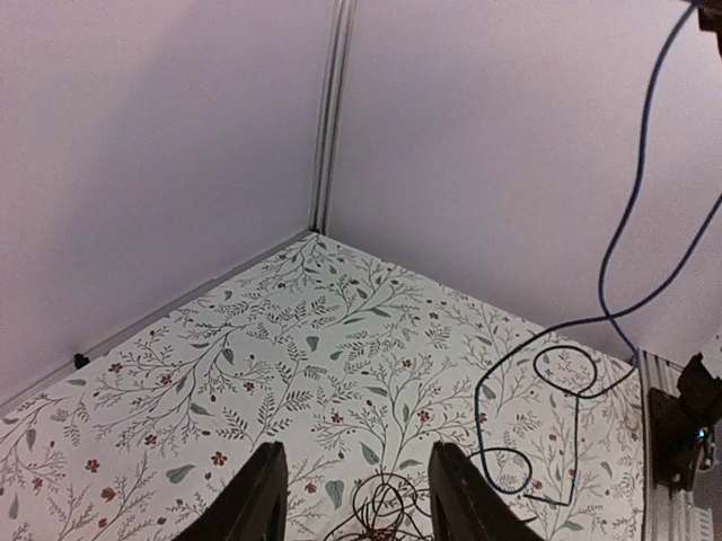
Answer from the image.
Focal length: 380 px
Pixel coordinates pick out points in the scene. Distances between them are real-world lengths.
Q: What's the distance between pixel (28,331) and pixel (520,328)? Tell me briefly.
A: Close to 74.1cm.
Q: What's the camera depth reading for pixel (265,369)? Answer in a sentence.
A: The camera is 47.1cm from pixel (265,369).
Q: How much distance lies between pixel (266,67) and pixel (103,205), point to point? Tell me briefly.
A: About 33.6cm, straight-line.
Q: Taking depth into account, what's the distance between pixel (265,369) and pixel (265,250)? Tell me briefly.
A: 32.6cm or so.
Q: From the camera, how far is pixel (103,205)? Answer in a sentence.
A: It's about 40.6cm away.
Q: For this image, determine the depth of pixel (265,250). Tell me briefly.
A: Maybe 74.7cm.
